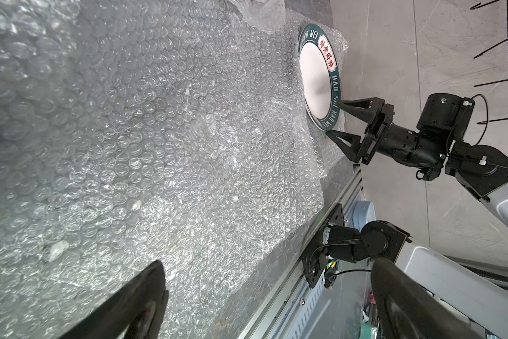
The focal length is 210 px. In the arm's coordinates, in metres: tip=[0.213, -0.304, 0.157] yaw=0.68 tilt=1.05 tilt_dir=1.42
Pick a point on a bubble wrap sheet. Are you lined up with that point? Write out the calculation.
Bubble wrap sheet: at (142, 153)
Spot straight below the gripper: (142, 239)
Error right in the picture ≈ -0.008 m
Error up in the picture ≈ 0.068 m
Picture right, in the arm's axes = (cos(yaw), sin(yaw)) = (cos(0.68), sin(0.68)) = (0.778, 0.629)
Picture up, in the arm's axes = (-sin(yaw), cos(yaw)) = (-0.629, 0.778)
Move = error right * picture right + error up * picture up = -0.008 * (0.778, 0.629) + 0.068 * (-0.629, 0.778) = (-0.049, 0.048) m
Goal = tip + move = (0.213, -0.304) + (-0.049, 0.048) = (0.164, -0.256) m
Length of the move = sqrt((-0.049)^2 + 0.048^2) = 0.069 m
Lined up (within 0.02 m)? 0.069 >= 0.02, so no
